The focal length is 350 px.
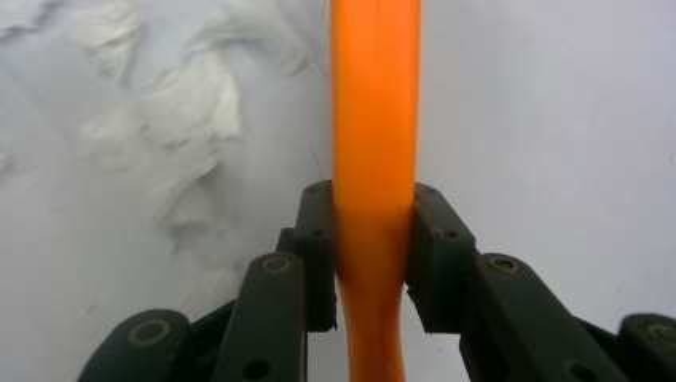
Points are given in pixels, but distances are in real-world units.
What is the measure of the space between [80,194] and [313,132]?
12.1 cm

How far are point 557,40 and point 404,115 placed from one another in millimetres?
151

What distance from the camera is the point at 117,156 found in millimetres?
173

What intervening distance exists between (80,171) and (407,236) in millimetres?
170

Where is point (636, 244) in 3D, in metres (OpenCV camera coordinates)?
(0.155, 0.027, 0.177)

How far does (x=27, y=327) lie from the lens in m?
0.169

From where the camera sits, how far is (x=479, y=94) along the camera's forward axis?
17.8 centimetres

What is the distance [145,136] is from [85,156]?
3.2 centimetres

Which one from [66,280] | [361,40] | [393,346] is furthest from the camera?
[66,280]

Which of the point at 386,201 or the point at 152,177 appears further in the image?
the point at 152,177

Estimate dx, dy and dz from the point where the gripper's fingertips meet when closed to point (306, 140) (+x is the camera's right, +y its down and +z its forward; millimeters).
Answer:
(-24, -34, 62)

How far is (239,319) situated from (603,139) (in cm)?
20.3

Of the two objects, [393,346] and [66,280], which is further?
[66,280]

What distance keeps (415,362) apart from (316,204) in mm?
122

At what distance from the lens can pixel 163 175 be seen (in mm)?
173

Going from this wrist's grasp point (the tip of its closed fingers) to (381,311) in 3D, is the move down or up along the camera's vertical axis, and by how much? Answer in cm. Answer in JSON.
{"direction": "down", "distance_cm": 2.5}

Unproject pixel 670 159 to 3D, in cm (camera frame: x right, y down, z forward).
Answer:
(17.3, -1.7, 17.9)

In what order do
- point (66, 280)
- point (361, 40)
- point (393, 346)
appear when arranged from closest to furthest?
1. point (361, 40)
2. point (393, 346)
3. point (66, 280)

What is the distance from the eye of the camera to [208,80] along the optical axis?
0.176 meters

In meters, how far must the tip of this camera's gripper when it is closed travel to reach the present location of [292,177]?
0.071

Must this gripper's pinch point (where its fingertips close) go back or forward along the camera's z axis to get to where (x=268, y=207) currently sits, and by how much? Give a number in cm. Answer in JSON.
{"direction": "forward", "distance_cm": 6.1}

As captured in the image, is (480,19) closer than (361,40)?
No

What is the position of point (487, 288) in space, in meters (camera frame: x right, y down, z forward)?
(0.028, 0.018, 0.065)

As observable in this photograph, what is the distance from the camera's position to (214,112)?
17.5cm

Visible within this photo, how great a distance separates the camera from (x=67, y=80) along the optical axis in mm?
176

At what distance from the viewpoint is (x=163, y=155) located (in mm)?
174

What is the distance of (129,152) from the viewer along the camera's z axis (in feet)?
0.569
